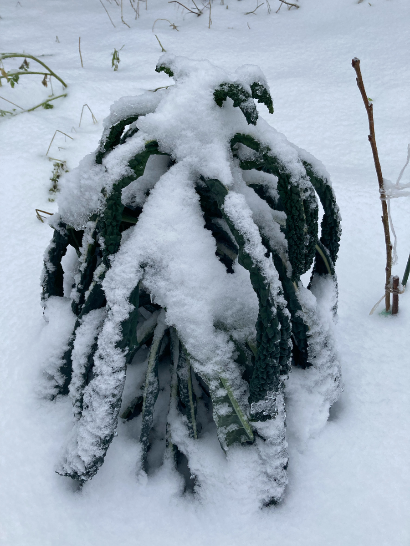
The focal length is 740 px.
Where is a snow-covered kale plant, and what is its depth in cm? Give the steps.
Position in the image: (189, 280)
Edge pixels: (186, 483), (206, 61)
Span in pixels = sqrt((206 - 186)**2 + (483 - 61)**2) = 422 px
Physical span ~ 61.3 cm
Depth = focal length * physical span / span in pixels = 740 * 61.3 / 422 = 107.5 cm
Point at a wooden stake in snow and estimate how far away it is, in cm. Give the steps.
Position in the image: (380, 179)
Edge pixels: (356, 57), (388, 308)
Span in pixels = sqrt((388 - 356)**2 + (308 - 57)**2) = 253 px
Physical span ~ 41.1 cm
Depth = focal length * physical span / span in pixels = 740 * 41.1 / 253 = 120.2 cm
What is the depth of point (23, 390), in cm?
120.4
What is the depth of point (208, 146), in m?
1.005
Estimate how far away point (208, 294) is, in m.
1.051
